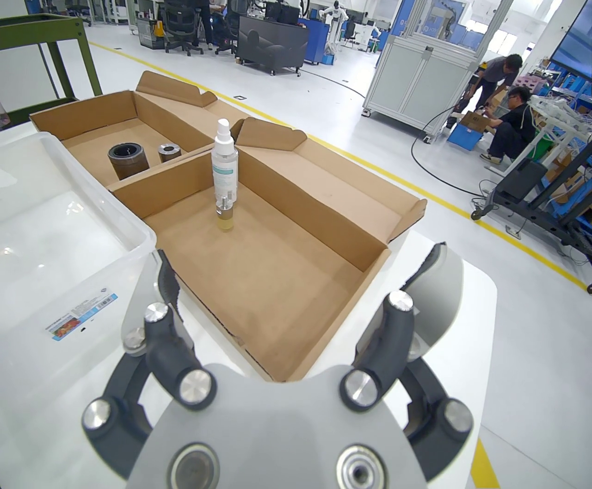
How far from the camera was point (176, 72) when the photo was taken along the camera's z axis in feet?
8.55

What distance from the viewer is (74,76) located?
2088 mm

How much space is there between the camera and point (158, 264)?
0.10 metres

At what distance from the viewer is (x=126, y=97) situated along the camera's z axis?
0.49 metres

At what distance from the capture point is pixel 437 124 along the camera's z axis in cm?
234.6

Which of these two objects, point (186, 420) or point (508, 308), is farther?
point (508, 308)

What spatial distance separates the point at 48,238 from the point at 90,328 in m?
0.19

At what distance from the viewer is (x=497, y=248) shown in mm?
1397

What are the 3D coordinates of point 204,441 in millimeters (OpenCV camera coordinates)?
(-19, 47, 47)

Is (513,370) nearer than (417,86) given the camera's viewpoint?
Yes

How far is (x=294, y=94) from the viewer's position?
284.6 cm

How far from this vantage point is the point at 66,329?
0.19m

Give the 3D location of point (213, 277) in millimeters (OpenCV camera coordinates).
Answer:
(-104, 57, 302)

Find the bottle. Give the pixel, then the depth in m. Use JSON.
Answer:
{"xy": [224, 162], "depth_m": 0.326}

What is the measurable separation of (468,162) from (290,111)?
6.730ft

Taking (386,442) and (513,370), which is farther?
(513,370)

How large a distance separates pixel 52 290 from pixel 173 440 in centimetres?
34.4

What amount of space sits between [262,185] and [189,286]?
0.697 ft
